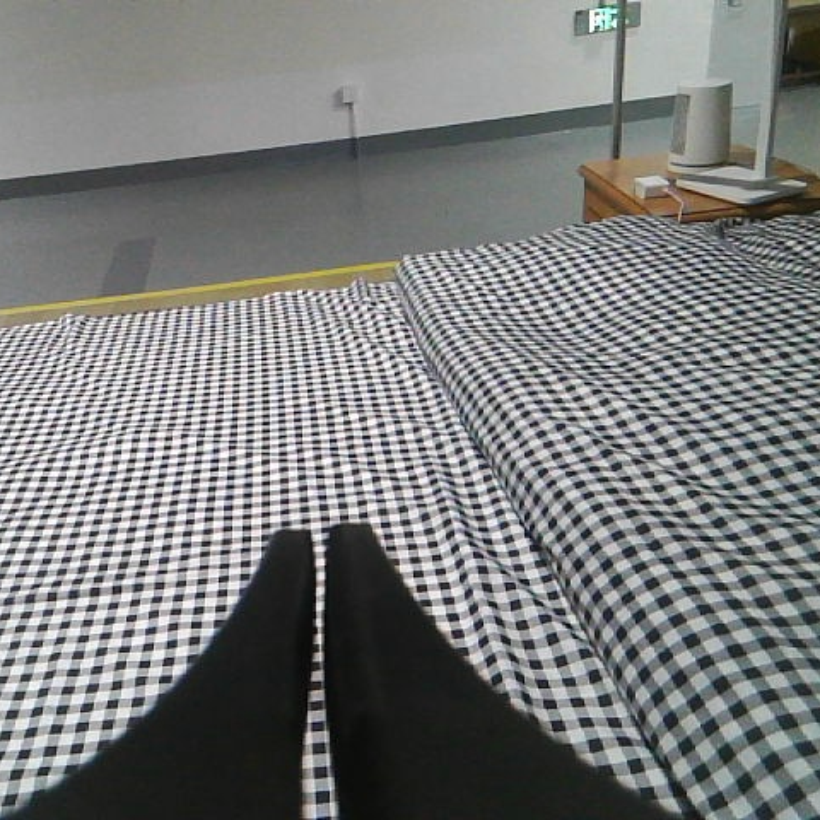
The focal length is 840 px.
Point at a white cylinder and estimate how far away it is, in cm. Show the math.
Location: (702, 103)
Edges: (699, 167), (703, 80)
Span in the image = √((703 − 699)² + (167 − 80)²) = 87 px
Physical span ≈ 18.2 cm
Distance from the camera = focal length × physical span / span in the image = 840 × 18.2 / 87 = 175.7 cm
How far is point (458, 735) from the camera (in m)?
0.069
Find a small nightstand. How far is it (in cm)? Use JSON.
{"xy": [607, 178], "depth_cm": 194.7}
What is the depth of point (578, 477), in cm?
78.4
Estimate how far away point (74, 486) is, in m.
0.994
